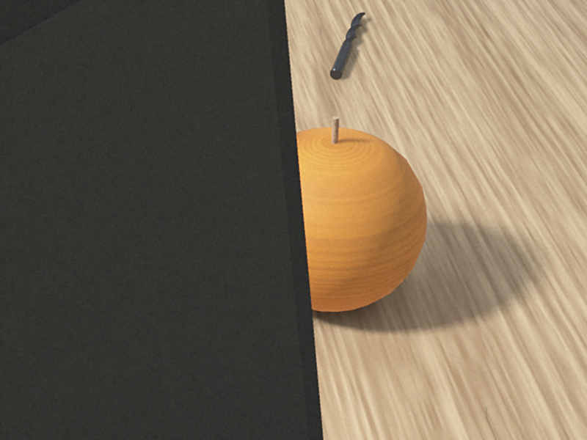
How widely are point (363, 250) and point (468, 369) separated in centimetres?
5.8

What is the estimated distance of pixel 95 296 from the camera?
0.935 ft

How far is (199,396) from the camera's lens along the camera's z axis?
33.0cm

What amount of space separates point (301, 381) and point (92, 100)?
13.2 centimetres

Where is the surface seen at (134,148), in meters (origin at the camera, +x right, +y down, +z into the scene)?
(-0.033, -0.015, 0.288)

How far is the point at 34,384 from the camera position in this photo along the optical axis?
272 mm

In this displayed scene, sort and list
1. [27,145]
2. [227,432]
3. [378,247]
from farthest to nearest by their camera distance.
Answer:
1. [378,247]
2. [227,432]
3. [27,145]

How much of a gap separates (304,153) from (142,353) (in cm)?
20.1

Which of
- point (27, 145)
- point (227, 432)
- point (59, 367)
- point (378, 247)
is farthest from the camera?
point (378, 247)

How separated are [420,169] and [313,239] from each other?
14.3 centimetres

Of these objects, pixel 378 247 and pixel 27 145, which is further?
pixel 378 247

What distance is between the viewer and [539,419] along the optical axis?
47.2cm

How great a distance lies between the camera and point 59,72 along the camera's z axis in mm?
261

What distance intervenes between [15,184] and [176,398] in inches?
3.33

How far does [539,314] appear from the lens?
0.523m

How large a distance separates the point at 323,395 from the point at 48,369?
0.216m

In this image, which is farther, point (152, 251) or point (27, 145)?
point (152, 251)

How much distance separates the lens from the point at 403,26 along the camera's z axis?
0.742 metres

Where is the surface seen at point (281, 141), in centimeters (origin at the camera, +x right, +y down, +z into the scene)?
(-0.3, -2.0, 34.4)

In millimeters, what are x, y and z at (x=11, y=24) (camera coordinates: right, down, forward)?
(-51, -35, 248)

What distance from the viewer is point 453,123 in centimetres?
65.1

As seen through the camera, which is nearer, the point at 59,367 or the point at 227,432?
the point at 59,367

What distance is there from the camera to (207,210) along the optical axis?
0.317 m
